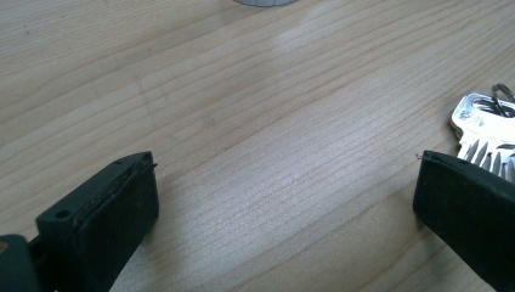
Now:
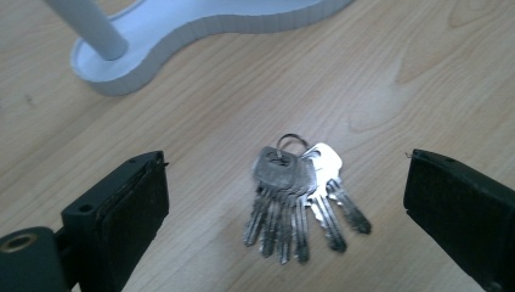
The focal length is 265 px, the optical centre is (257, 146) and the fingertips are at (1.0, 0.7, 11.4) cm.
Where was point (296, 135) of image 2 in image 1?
[506, 90]
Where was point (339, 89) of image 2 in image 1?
out of view
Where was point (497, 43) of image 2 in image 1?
out of view
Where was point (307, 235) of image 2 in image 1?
out of view
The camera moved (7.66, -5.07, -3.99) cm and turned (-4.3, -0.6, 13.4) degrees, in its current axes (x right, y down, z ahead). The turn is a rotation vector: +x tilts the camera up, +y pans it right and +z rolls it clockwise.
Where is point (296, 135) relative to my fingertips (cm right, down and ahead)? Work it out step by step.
In image 1: (506, 90)
Lens distortion: small
Without the rotation = (506, 90) rotated by (4.3, 0.6, -13.4) degrees = (495, 9)
Shift in x = 495 - 296 = 199 px
Pixels from centre = 495 - 257 = 238 px
Depth = (focal length * move right - pixels from centre * move ahead) / shift = (265 * 7.66 - 238 * (-3.99)) / 199 = (2029.9 - (-949.62)) / 199 = 2979.52 / 199 = 15.0 cm
Right of the camera = (x - centre x) * depth / focal length = (296 - 257) * 15.0 / 265 = 2.2 cm
Down from the camera = (y - centre y) * depth / focal length = (135 - 146) * 15.0 / 265 = -0.6 cm
Offset = (right, down, depth) - fingertips = (2.2, -0.6, 15.0) - (1.0, 0.7, 11.4) = (1.2, -1.3, 3.6) cm
Between the fingers? no
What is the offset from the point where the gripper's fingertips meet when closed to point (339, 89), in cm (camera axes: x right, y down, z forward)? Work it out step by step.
In image 1: out of view, so can't triangulate
Depth: about 15.9 cm
Right of the camera = (x - centre x) * depth / focal length = (339 - 257) * 15.9 / 265 = 4.9 cm
Down from the camera = (y - centre y) * depth / focal length = (89 - 146) * 15.9 / 265 = -3.4 cm
Offset = (right, down, depth) - fingertips = (4.9, -3.4, 15.9) - (1.0, 0.7, 11.4) = (3.9, -4.1, 4.5) cm
Between the fingers? no
